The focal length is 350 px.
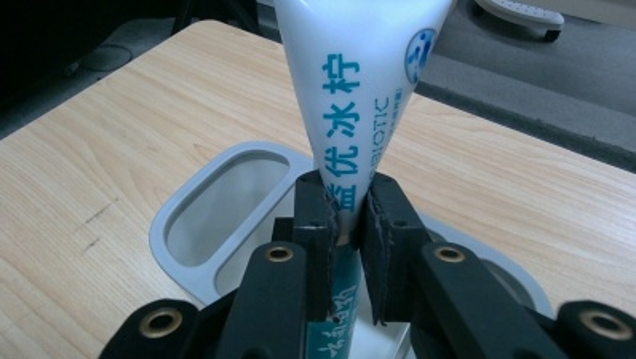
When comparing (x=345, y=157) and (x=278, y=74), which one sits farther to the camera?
(x=278, y=74)

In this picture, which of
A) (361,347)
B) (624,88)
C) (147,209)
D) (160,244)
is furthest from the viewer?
(624,88)

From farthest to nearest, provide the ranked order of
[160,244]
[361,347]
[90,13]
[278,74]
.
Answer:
[90,13]
[278,74]
[361,347]
[160,244]

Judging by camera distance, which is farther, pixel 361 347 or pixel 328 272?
pixel 361 347

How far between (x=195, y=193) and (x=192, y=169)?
158mm

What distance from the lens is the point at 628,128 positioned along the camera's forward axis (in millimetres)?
1211

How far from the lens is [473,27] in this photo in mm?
1596

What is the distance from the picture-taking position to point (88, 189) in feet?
0.951

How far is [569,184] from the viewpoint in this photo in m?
0.301

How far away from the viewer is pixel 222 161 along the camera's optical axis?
0.164 meters

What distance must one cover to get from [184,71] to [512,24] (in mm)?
1728

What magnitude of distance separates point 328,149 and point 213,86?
331 millimetres

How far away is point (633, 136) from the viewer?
1.187 metres

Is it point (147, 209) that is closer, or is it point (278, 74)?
point (147, 209)

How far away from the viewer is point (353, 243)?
0.096 meters

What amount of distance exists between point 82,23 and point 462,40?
151.4 centimetres

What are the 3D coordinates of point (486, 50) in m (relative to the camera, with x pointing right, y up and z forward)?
(0.723, 0.556, 1.490)

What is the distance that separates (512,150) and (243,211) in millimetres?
262

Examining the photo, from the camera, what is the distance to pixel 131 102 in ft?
1.176

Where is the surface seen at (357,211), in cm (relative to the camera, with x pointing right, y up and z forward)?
(1.0, -0.9, 9.3)

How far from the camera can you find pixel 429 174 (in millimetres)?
305

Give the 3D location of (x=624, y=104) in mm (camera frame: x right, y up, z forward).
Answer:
(1126, 277, 1286)

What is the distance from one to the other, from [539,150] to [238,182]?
11.35 inches
